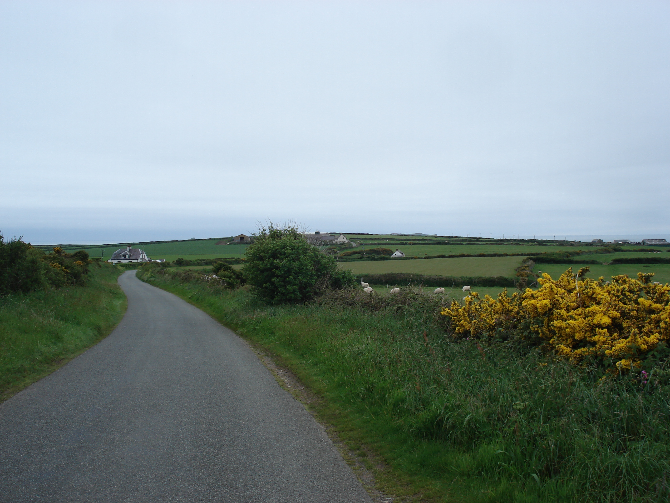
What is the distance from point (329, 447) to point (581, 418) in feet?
9.63

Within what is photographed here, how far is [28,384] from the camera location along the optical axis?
7.21 metres

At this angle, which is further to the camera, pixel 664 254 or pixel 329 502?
pixel 664 254

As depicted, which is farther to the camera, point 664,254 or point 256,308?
point 664,254

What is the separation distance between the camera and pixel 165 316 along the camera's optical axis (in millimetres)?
18250

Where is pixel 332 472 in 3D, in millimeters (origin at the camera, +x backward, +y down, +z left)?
(-4199, 2382, 32)

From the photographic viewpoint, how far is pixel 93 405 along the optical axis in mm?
6121

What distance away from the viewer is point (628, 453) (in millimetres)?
3654

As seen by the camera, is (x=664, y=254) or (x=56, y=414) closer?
(x=56, y=414)

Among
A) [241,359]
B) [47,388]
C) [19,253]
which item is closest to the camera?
[47,388]

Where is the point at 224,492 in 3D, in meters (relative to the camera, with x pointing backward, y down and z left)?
(-3.75, 2.32, 1.07)

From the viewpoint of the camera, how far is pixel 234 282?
2620cm

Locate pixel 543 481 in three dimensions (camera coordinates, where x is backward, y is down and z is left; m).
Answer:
(-3.67, 2.16, -1.96)

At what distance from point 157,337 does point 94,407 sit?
23.3ft

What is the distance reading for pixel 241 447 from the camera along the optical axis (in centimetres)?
471

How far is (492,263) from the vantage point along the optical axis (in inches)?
1613

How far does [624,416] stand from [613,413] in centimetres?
29

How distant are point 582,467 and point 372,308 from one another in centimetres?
1020

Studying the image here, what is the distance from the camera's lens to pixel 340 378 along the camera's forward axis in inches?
276

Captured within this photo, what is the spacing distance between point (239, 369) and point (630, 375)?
6989 mm

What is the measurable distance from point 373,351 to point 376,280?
2490 cm

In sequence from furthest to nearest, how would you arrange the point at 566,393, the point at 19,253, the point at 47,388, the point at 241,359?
the point at 19,253 → the point at 241,359 → the point at 47,388 → the point at 566,393

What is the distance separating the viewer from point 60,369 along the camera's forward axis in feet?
27.7
